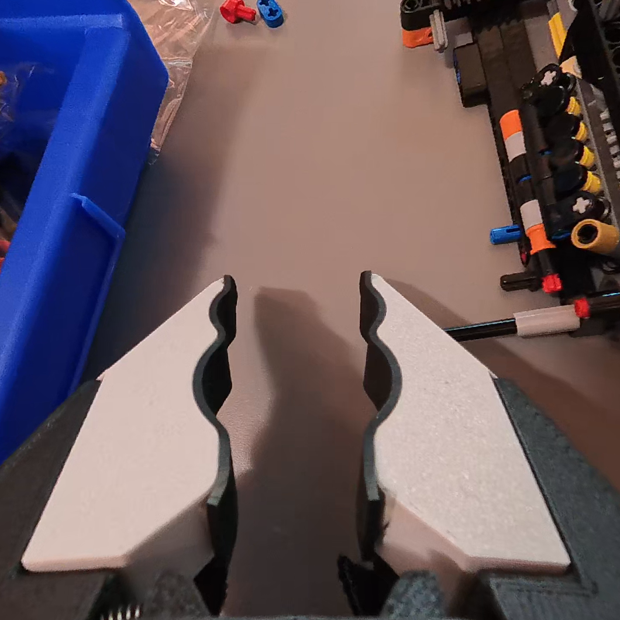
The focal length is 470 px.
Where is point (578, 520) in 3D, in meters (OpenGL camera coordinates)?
(0.038, -0.030, -0.066)

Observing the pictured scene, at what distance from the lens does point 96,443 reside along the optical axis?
77 mm

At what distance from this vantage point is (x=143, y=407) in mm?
85

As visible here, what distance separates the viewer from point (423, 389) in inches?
3.55

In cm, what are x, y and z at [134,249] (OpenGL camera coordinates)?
(-6.9, 2.2, -18.4)

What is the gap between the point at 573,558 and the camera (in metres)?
0.062

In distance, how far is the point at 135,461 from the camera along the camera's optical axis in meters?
0.074

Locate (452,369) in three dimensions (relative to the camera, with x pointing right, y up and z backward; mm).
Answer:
(29, -13, -96)

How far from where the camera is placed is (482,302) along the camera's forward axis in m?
0.152

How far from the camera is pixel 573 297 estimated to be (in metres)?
0.137

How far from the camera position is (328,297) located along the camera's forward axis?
163 mm

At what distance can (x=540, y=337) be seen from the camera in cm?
14.5
